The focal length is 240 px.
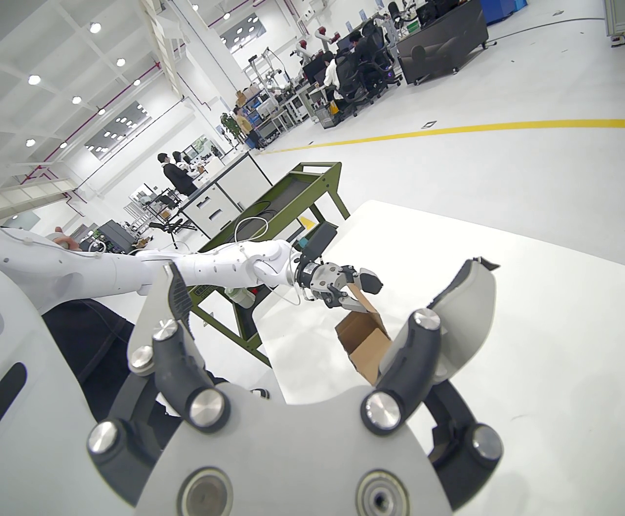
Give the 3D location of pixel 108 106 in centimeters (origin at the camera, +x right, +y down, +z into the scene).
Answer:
(-440.5, -332.6, 523.1)

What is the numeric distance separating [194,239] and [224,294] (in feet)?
11.29

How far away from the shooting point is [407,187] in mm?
1913

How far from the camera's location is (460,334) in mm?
70

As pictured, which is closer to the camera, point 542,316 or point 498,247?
point 542,316

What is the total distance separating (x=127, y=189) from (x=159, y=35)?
3.41m

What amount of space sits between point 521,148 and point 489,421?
6.184 feet

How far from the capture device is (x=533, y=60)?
2046 millimetres

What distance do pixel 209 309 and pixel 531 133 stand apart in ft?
10.25

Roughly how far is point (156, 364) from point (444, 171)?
2160 millimetres

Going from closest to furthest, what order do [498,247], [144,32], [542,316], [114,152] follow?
[542,316]
[498,247]
[144,32]
[114,152]

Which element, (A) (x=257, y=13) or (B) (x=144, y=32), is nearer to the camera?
(B) (x=144, y=32)

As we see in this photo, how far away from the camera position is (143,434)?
6.9cm

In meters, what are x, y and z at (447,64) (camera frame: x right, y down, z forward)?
(2.093, -2.579, 3.030)

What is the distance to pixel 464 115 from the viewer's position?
2.13 m

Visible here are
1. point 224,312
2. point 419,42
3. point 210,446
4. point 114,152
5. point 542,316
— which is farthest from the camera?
point 114,152

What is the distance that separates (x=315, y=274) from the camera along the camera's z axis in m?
0.47

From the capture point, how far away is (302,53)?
4631 mm

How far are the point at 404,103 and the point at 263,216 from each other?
11.413 ft

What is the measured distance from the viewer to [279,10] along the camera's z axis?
554.8 centimetres

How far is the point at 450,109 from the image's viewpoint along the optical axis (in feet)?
7.79

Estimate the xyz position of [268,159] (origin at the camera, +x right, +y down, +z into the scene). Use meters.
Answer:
(-0.696, -1.983, 5.182)

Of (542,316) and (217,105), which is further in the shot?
(217,105)
